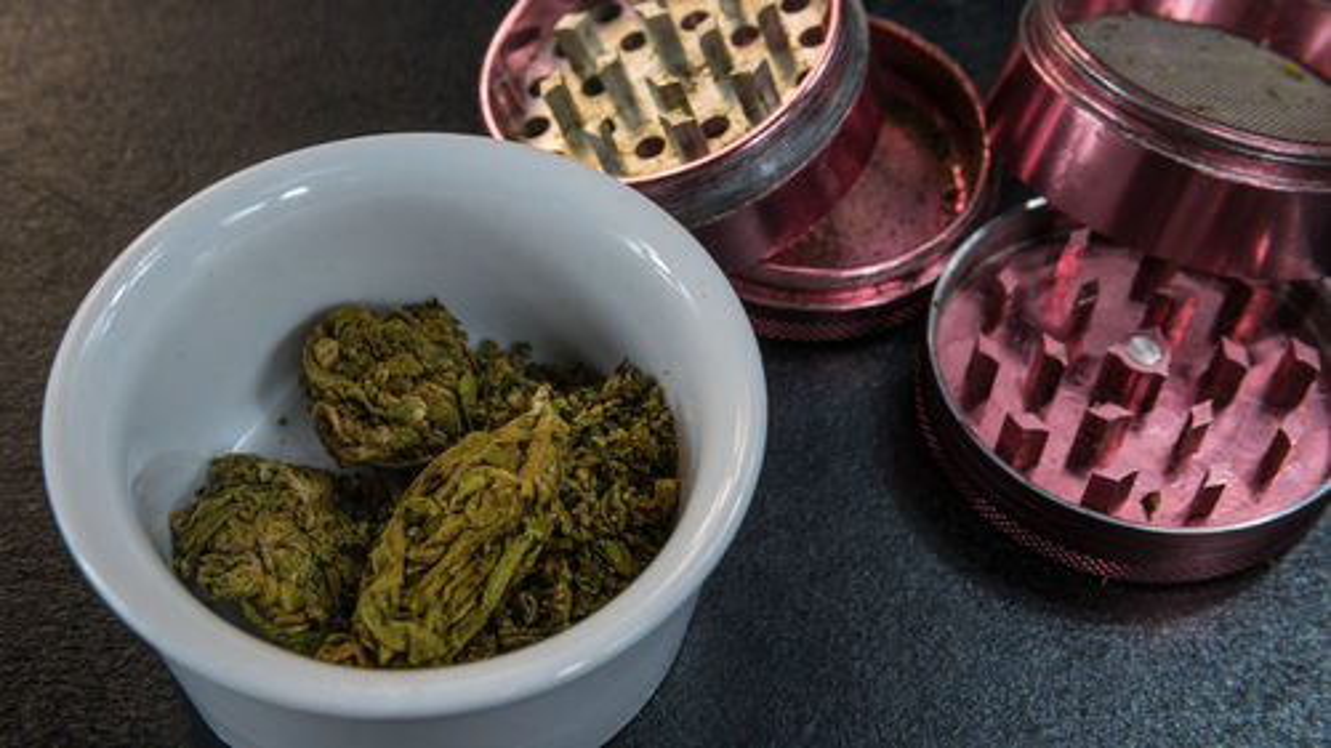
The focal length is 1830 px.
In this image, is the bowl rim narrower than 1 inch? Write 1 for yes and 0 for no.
0
